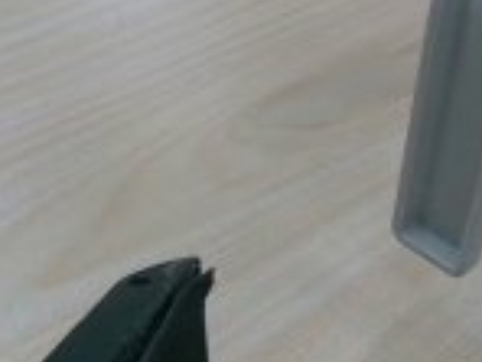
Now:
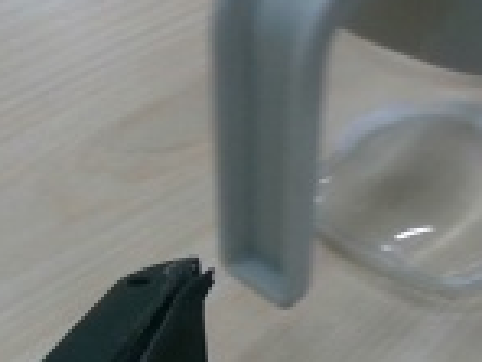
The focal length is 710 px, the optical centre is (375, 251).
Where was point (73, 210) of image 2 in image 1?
[229, 178]
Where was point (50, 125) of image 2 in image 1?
[201, 98]
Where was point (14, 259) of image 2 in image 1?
[179, 219]
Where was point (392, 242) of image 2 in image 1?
out of view
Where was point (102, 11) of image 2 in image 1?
out of view
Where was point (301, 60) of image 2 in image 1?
out of view
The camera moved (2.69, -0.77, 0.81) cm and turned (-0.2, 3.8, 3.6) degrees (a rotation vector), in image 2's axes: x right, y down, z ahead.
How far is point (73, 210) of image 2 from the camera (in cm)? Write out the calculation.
Same point in image 1: (229, 178)
Lens distortion: small
Without the rotation = (229, 178) rotated by (0.2, -3.8, -3.6) degrees = (175, 185)
Parallax in x = 175 − 73 = 102 px
Pixels from centre = 175 − 375 = -200 px
Depth = (focal length × move right − pixels from centre × move ahead) / parallax = (710 × 2.69 − (-200) × 0.81) / 102 = (1909.9 − (-162)) / 102 = 2071.9 / 102 = 20.3 cm
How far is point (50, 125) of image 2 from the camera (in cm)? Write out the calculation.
Same point in image 1: (201, 98)
Lens distortion: small
Without the rotation = (201, 98) rotated by (0.2, -3.8, -3.6) degrees = (140, 105)
Parallax in x = 140 − 50 = 90 px
Pixels from centre = 140 − 375 = -235 px
Depth = (focal length × move right − pixels from centre × move ahead) / parallax = (710 × 2.69 − (-235) × 0.81) / 90 = (1909.9 − (-190.35)) / 90 = 2100.25 / 90 = 23.3 cm
